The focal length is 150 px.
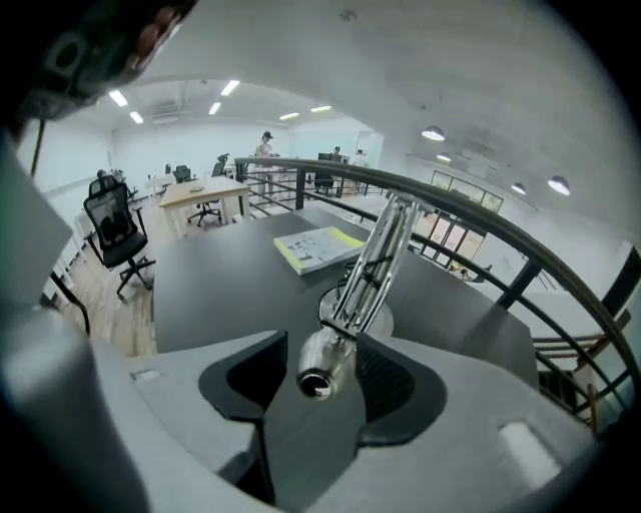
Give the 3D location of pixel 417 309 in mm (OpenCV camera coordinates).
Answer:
(248, 138, 344)

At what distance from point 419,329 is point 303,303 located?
275 mm

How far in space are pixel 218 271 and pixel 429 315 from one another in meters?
0.578

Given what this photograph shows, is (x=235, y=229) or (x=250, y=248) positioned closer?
(x=250, y=248)

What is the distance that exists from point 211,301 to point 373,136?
605.5 centimetres

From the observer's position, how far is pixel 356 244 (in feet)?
1.677

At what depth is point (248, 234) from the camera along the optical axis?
544 mm

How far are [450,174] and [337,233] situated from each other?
309.49 inches

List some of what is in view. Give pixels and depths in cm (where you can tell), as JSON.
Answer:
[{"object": "wooden desk", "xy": [206, 195], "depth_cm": 106.1}, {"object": "office chair", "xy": [115, 235]}]

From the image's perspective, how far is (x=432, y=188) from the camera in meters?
0.532

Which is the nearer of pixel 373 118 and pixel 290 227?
pixel 290 227

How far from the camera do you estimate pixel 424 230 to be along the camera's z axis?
270.85 inches

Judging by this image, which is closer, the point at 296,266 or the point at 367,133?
the point at 296,266

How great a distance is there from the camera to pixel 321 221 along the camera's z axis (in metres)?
0.721

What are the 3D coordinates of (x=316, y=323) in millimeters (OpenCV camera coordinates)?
(-9, 137, 295)

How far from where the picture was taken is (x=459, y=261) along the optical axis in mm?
542

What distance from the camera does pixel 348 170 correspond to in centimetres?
77.2

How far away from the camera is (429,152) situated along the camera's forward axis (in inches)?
189.76
